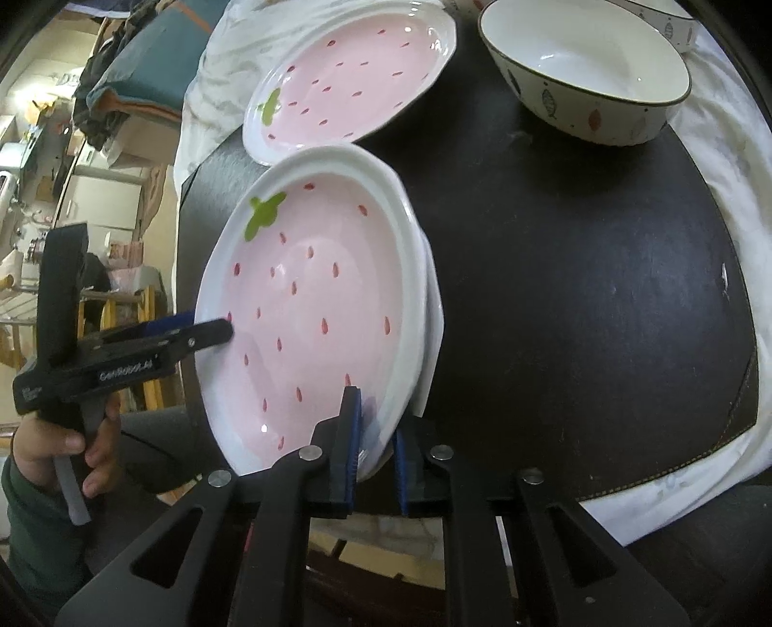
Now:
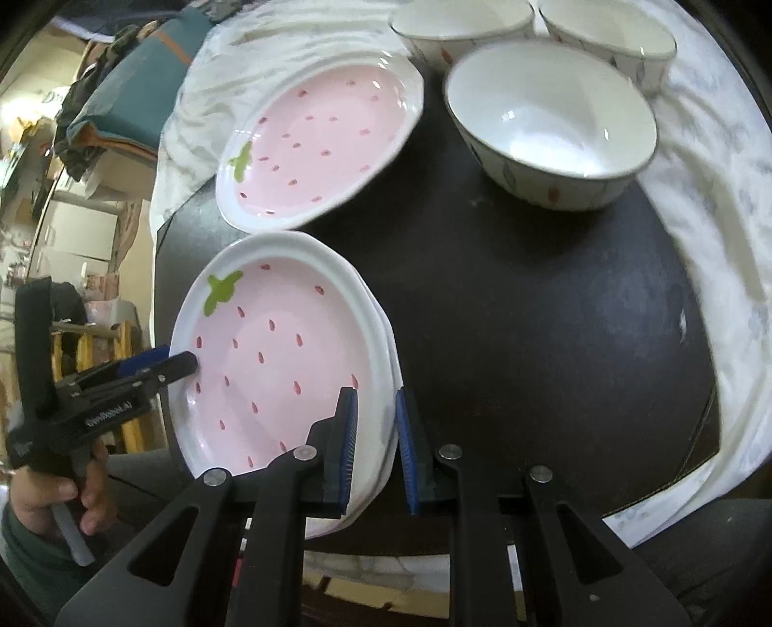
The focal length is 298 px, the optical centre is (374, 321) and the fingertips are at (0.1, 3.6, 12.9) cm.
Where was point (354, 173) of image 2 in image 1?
[387, 109]
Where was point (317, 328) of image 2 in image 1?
[355, 255]
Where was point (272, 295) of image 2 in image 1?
[314, 218]
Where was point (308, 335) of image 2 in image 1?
[345, 264]
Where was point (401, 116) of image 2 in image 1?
[434, 57]
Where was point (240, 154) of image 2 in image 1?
[268, 100]
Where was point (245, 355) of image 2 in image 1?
[280, 285]
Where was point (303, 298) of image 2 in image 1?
[345, 221]
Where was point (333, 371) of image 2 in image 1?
[366, 308]
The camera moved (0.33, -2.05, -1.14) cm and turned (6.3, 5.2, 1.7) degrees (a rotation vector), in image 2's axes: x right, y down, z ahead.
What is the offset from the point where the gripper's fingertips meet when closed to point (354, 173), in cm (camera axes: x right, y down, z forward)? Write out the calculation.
Match in image 1: (387, 109)
Lens distortion: too large to triangulate
Depth ≈ 19.7 cm
Right of the camera ≈ -1.4 cm
Down from the camera ≈ -10.8 cm
Offset = (right, down, depth) - fingertips = (-1.4, -10.8, 19.7) - (0.1, 3.6, 12.9) = (-1.5, -14.4, 6.8) cm
Is that point where the fingertips would close? no
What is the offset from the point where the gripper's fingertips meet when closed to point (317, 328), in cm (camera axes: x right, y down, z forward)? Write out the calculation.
Match in image 1: (355, 255)
Lens distortion: small
With the camera's turn undone = (355, 255) rotated by (-6.3, -5.2, -1.7) degrees = (327, 289)
Parallax in y = 289 - 328 = -39 px
Pixels from centre = 289 - 321 = -32 px
Depth = (focal length × move down - pixels from centre × move ahead) / parallax = (298 × (-2.05) - (-32) × (-1.14)) / (-39) = (-610.9 - 36.48) / (-39) = -647.38 / (-39) = 16.6 cm
Right of the camera = (x - centre x) × depth / focal length = (317 - 374) × 16.6 / 298 = -3.2 cm
Down from the camera = (y - centre y) × depth / focal length = (328 - 321) × 16.6 / 298 = 0.4 cm
Offset = (right, down, depth) - fingertips = (-3.2, 0.4, 16.6) - (0.1, 3.6, 12.9) = (-3.3, -3.2, 3.7) cm
Is that point where the fingertips would close? no
